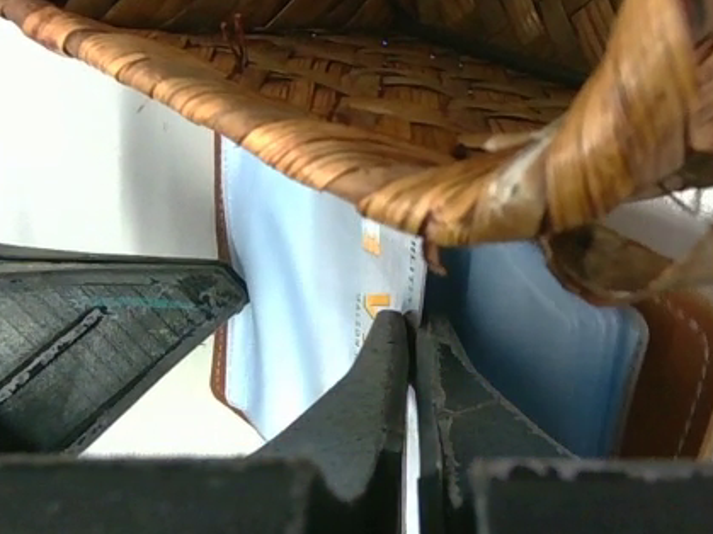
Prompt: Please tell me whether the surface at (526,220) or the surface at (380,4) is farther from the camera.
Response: The surface at (380,4) is further.

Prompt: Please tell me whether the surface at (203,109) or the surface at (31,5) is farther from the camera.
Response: The surface at (31,5) lies farther out.

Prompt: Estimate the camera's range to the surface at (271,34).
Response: I'd say 12.9 cm.

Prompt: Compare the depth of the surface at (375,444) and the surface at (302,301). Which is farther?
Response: That would be the surface at (302,301).

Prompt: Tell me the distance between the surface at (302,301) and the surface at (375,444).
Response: Estimated: 11.5 cm.

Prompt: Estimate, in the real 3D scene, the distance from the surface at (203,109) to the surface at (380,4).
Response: About 8.3 cm, straight-line.

